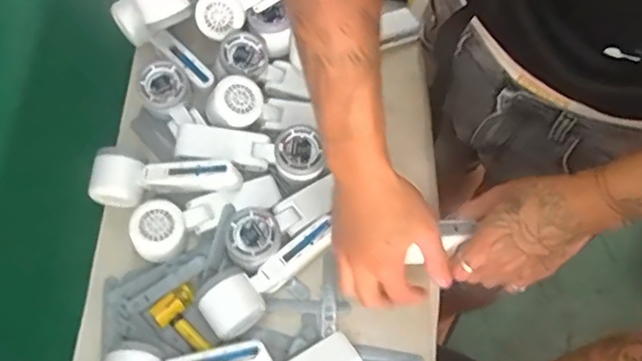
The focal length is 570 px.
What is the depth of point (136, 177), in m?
0.602
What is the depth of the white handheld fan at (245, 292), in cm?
59.4
